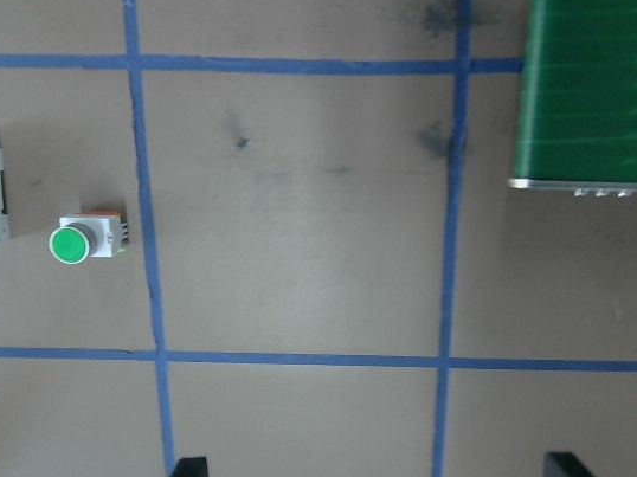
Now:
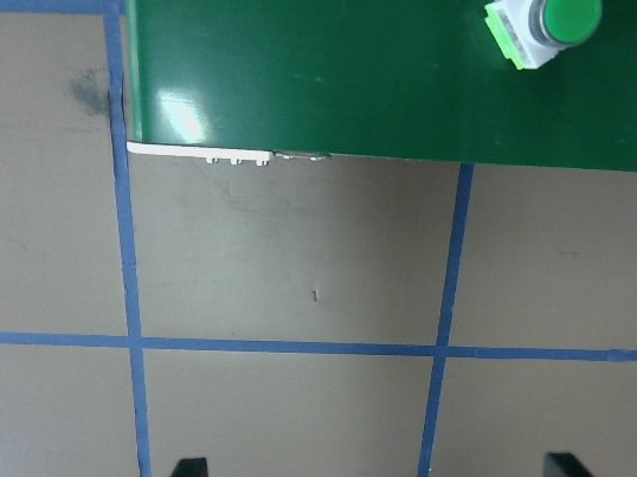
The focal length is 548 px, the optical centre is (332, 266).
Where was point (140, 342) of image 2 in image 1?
[448, 362]
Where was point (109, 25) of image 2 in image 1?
[458, 82]
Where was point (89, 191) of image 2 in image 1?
[421, 225]
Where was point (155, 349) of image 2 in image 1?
[460, 369]
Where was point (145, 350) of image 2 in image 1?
[451, 370]
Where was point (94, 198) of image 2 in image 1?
[425, 232]
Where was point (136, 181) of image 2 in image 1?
[465, 215]
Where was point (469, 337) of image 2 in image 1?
out of view
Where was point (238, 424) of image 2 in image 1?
[528, 441]
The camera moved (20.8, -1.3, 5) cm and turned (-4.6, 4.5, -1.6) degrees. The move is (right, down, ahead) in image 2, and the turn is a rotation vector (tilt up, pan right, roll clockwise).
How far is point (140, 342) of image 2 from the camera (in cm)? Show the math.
Match in image 1: (448, 362)
Lens distortion: small
Corrected for the turn = (448, 362) rotated by (4.6, -4.5, 1.6) degrees = (401, 319)
Disparity in x = 401 - 140 = 261 px
Pixels from centre = 401 - 332 = 69 px
Depth = (focal length · move right - pixels from centre · move ahead) / disparity = (548 · 20.8 - 69 · 5) / 261 = (11398.4 - 345) / 261 = 11053.4 / 261 = 42.4 cm
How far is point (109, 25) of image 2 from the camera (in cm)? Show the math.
Match in image 1: (458, 82)
Lens distortion: small
Corrected for the turn = (458, 82) rotated by (4.6, -4.5, 1.6) degrees = (422, 38)
Disparity in x = 422 - 109 = 313 px
Pixels from centre = 422 - 332 = 90 px
Depth = (focal length · move right - pixels from centre · move ahead) / disparity = (548 · 20.8 - 90 · 5) / 313 = (11398.4 - 450) / 313 = 10948.4 / 313 = 35.0 cm
